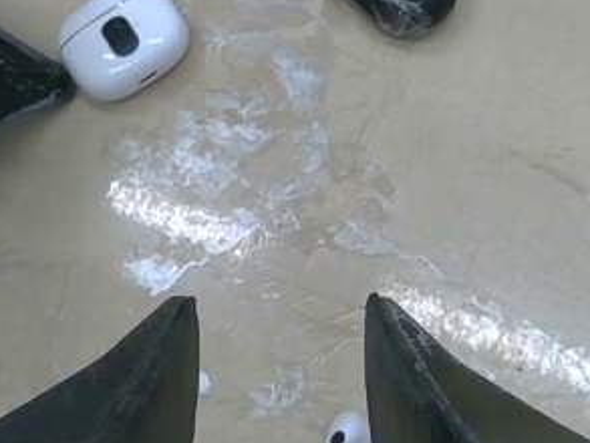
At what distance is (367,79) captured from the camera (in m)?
0.333

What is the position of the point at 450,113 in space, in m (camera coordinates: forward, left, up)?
(0.324, -0.063, 0.044)

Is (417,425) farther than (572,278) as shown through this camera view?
No

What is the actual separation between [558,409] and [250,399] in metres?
0.114

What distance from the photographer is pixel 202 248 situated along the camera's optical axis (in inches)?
12.69

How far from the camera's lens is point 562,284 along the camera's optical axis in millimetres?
300

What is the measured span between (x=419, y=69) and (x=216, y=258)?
11.5 cm

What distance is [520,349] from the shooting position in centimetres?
29.5

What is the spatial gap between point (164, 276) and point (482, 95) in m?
0.149

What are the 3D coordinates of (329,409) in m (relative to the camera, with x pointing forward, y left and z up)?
(0.299, -0.013, -0.071)

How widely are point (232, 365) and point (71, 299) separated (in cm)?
7.3

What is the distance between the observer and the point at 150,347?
0.113 metres

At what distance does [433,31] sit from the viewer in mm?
334

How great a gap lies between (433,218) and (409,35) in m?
0.077

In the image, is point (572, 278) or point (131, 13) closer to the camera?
point (572, 278)

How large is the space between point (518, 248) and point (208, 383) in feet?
0.428

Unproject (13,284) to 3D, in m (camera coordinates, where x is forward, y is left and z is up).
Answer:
(0.329, 0.118, -0.027)

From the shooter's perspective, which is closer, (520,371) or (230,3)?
(520,371)

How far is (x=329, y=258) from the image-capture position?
1.031 feet

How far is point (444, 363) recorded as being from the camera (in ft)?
0.351

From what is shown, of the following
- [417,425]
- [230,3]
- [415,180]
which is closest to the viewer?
[417,425]

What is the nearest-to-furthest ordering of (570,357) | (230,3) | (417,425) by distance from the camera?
(417,425)
(570,357)
(230,3)

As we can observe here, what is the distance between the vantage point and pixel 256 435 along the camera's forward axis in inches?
11.81
